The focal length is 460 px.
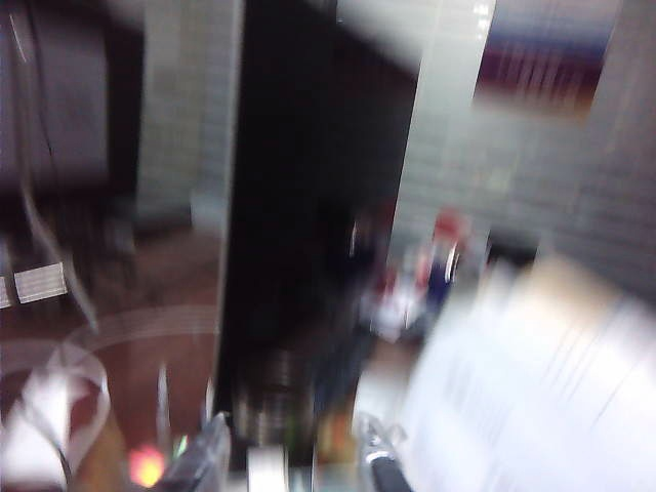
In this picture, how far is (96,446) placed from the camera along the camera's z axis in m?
0.558

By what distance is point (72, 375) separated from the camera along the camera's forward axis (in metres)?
0.676

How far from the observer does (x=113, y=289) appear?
0.994 meters

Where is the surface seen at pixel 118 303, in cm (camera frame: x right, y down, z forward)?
(-43.5, 11.3, 93.2)

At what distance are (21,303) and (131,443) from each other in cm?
41.5

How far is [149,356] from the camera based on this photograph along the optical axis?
768mm

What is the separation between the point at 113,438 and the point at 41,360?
211 millimetres

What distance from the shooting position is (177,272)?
114.5 cm

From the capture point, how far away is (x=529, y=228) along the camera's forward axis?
1.484m

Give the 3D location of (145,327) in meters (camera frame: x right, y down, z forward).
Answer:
(-0.352, 0.147, 0.858)

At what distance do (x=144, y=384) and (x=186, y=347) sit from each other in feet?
0.403

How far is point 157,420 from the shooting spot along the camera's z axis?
0.618m

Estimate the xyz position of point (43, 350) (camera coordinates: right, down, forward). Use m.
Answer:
(-0.452, 0.159, 0.722)

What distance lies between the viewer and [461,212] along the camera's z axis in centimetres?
151.7

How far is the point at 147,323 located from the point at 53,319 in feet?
0.496

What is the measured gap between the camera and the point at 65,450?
1.770ft
